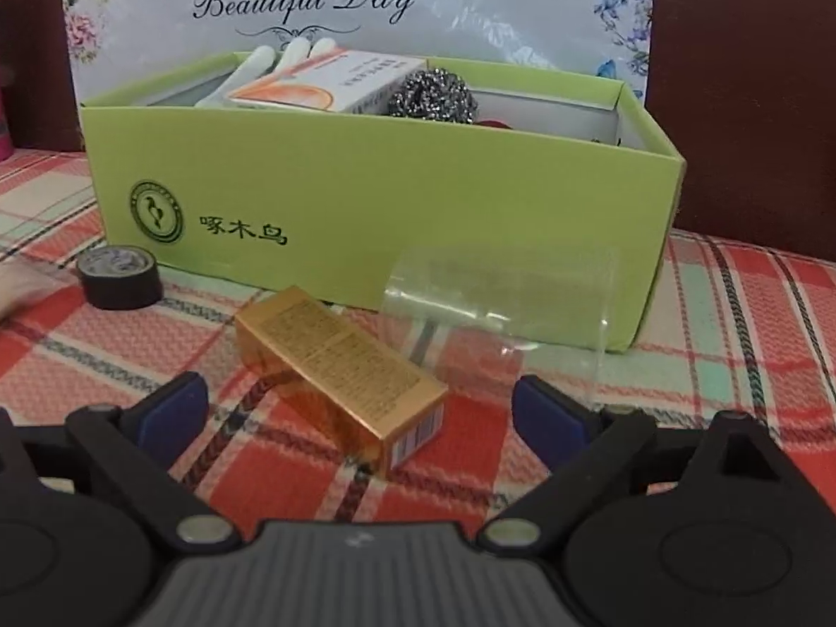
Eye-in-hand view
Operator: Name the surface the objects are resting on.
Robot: A plaid tablecloth
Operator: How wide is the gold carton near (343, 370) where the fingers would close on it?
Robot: About 3.7 cm across.
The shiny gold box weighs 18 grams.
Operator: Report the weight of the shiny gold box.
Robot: 18 grams
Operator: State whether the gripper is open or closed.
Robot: The gripper is open.
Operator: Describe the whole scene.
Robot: A robot gripper reaches over a red, white and green plaid cloth, with a small shiny gold box between its fingers. Behind it are a clear plastic cylinder, a roll of dark tape and an open lime-green box holding a white-and-orange carton, a metal scouring ball and some white items. A white sheet with flowers and cursive writing stands at the back.
